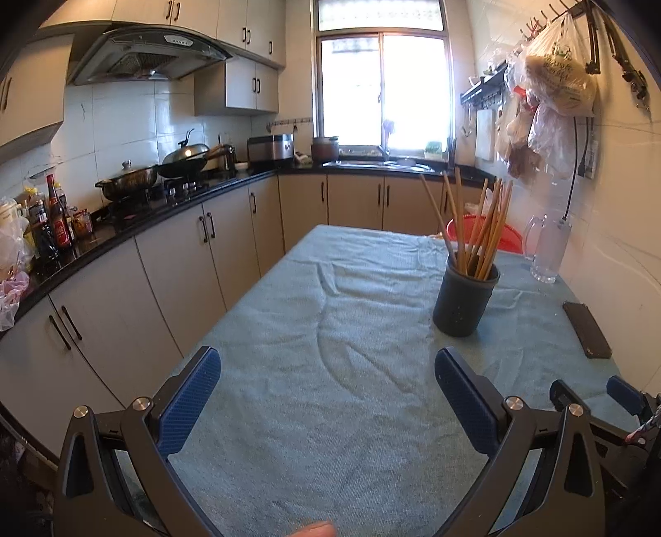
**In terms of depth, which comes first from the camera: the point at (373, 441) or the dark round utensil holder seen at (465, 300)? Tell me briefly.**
I'd say the point at (373, 441).

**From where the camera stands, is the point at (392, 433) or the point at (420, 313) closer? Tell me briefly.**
The point at (392, 433) is in front.

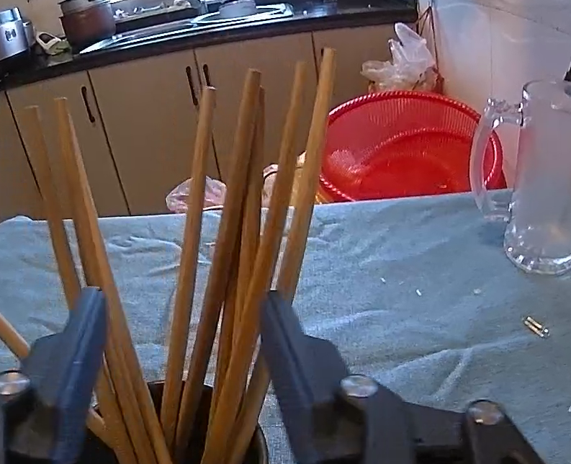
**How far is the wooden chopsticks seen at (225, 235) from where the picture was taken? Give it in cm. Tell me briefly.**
Maybe 15.2cm.

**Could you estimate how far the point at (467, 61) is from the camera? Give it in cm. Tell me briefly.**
That's 89.8cm.

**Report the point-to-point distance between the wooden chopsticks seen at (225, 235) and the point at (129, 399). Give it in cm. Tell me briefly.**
The distance is about 7.4cm.

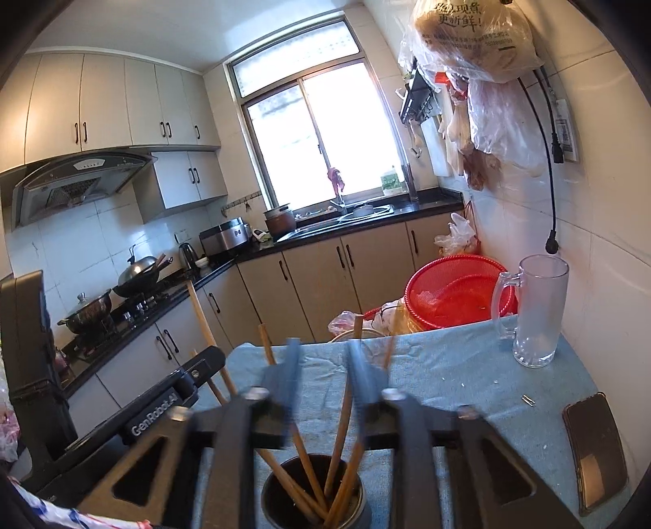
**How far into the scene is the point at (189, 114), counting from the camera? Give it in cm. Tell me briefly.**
Roughly 142.8cm.

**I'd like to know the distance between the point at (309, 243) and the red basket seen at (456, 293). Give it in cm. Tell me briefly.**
Estimated: 87.4cm.

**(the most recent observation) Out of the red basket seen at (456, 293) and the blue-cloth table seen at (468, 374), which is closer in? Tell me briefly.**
The blue-cloth table.

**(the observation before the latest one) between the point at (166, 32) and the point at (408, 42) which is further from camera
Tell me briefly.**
That's the point at (166, 32).

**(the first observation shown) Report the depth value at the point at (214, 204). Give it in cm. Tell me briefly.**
109.5cm from the camera.

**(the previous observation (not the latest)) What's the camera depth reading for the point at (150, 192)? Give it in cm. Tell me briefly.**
About 151.5cm from the camera.

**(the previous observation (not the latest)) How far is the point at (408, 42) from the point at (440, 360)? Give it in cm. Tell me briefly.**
Somewhere around 91.9cm.

